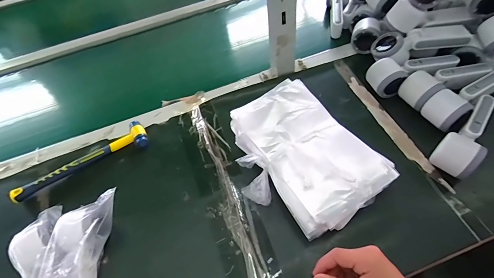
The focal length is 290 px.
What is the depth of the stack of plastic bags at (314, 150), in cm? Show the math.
Opposite edges: (231, 111), (351, 219)
Physical size ≈ 26.1 cm
Size in pixels = √((351 − 231)² + (219 − 111)²) = 161 px
Distance = focal length × physical size / size in pixels = 290 × 26.1 / 161 = 47.0 cm
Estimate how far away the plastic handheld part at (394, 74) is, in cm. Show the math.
Opposite edges: (376, 93), (455, 55)
Physical size ≈ 16.6 cm
Size in pixels = √((455 − 376)² + (93 − 55)²) = 88 px
Distance = focal length × physical size / size in pixels = 290 × 16.6 / 88 = 54.7 cm
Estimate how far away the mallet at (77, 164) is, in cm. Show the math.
Opposite edges: (14, 203), (144, 128)
Physical size ≈ 27.8 cm
Size in pixels = √((144 − 14)² + (203 − 128)²) = 150 px
Distance = focal length × physical size / size in pixels = 290 × 27.8 / 150 = 53.7 cm
